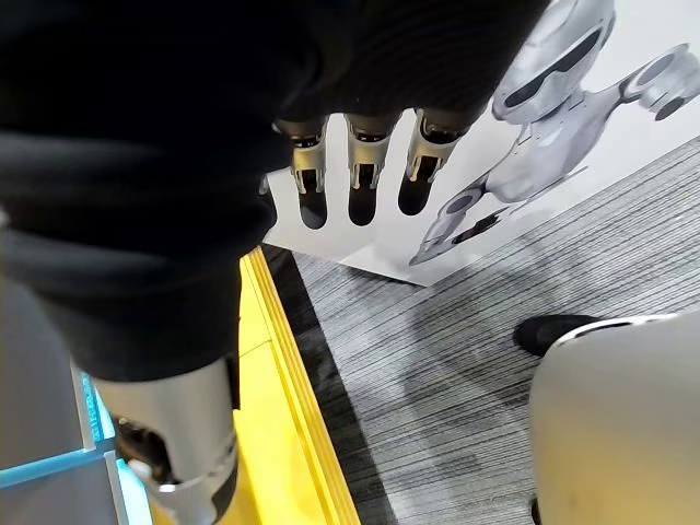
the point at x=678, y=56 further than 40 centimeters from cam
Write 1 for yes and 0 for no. 0
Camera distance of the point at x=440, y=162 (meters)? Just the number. 0.127
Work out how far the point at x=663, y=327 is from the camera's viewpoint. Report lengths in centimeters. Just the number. 10.5
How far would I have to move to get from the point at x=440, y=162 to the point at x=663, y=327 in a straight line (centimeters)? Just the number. 9.4
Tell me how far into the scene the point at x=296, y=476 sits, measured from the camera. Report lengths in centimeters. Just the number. 47.4
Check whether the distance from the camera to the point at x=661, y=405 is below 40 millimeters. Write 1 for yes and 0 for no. 0
